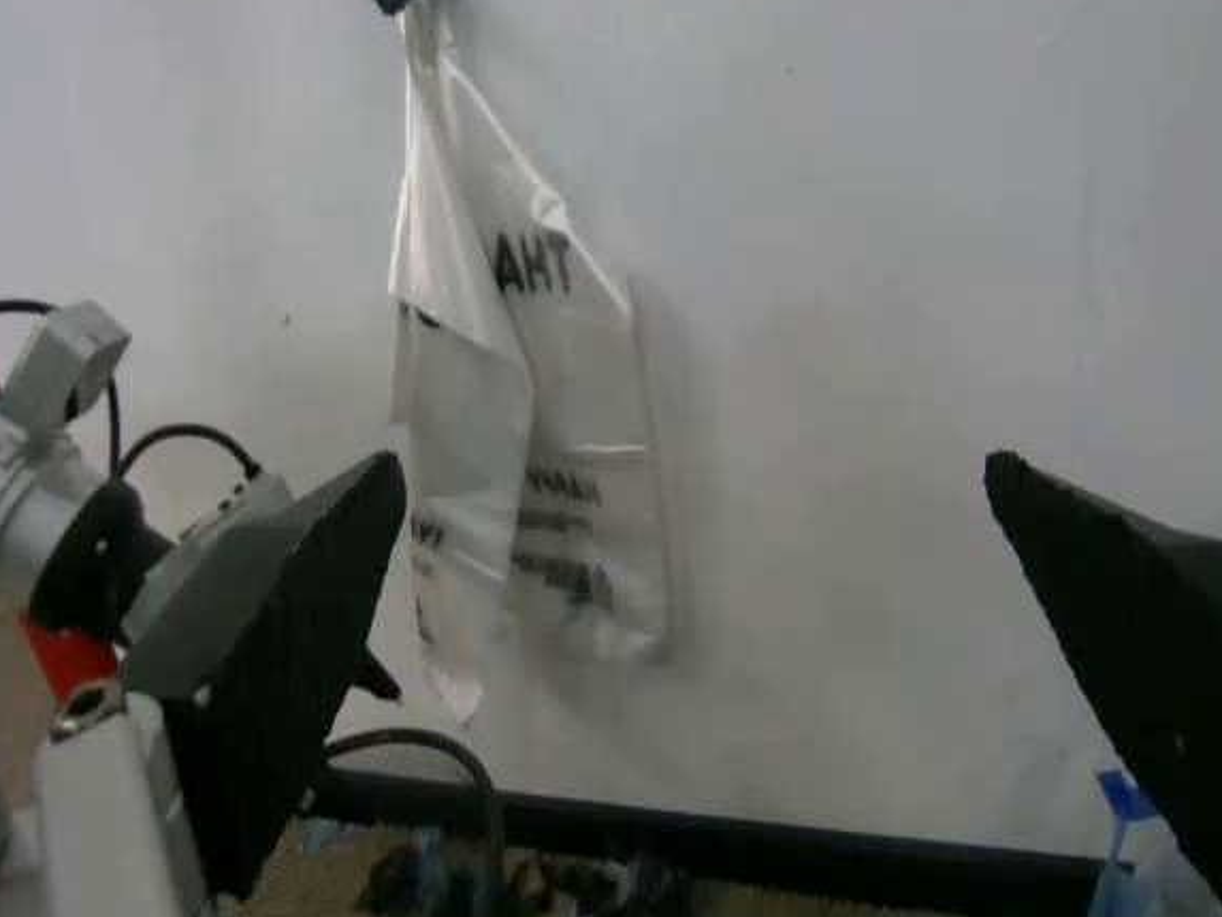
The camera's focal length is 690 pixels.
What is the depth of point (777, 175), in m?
0.429
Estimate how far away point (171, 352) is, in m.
0.712
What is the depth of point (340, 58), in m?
0.526
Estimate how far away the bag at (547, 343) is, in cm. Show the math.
True size ≈ 18.3 cm
Endpoints: (398, 361), (635, 334)
Size in the image = √((635 − 398)² + (361 − 334)²) = 239 px
Distance from the camera = focal length × true size ÷ size in the image = 690 × 18.3 ÷ 239 = 52.8 cm
